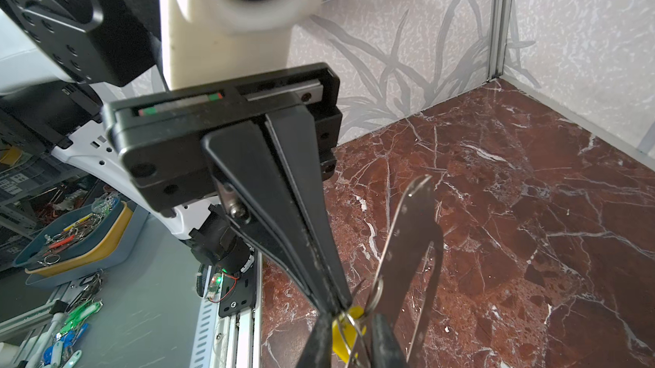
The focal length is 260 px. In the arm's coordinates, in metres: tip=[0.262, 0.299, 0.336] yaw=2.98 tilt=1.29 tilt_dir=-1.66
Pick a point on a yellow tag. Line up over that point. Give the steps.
Yellow tag: pixel (344, 337)
Where the gripper would land: (345, 325)
Gap right in the picture ≈ -0.003 m
Gap up in the picture ≈ 0.000 m
Picture right, in the arm's axes = (cos(yaw), sin(yaw)) = (cos(2.98), sin(2.98)) = (-0.987, 0.161)
Picture up, in the arm's axes = (-sin(yaw), cos(yaw)) = (-0.161, -0.987)
Move = gap right × picture right + gap up × picture up = -0.003 × (-0.987, 0.161) + 0.000 × (-0.161, -0.987) = (0.003, 0.000) m
New position = tip + move = (0.262, 0.299) + (0.003, 0.000) = (0.265, 0.299) m
Distance to move = √(0.003² + 0.000²) = 0.003 m
Already lined up (within 0.02 m)? 0.003 < 0.02, so yes
